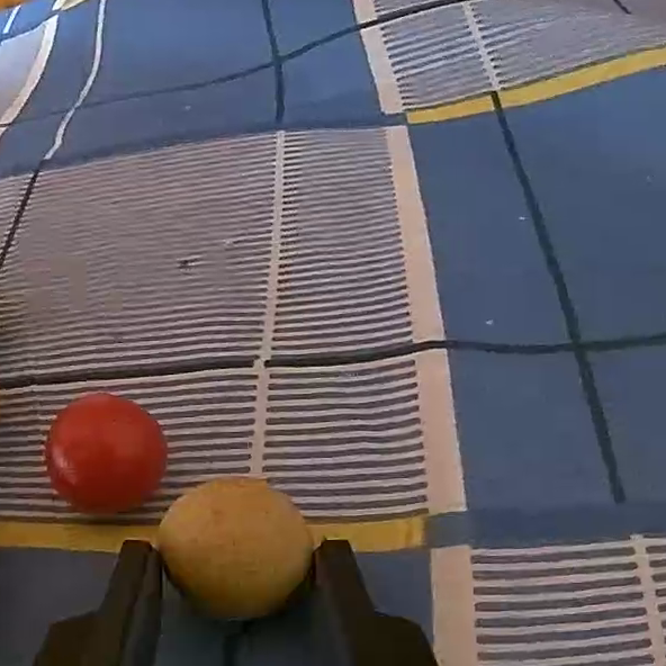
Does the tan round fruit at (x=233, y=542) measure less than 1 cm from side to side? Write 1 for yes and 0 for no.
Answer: 0
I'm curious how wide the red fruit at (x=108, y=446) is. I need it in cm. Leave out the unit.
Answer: 2.5
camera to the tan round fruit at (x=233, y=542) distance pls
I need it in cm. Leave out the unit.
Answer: 11.3
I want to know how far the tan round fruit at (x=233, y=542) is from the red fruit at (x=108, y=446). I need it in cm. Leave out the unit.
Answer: 3.7
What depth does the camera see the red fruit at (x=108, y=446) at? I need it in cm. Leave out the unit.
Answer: 13.6
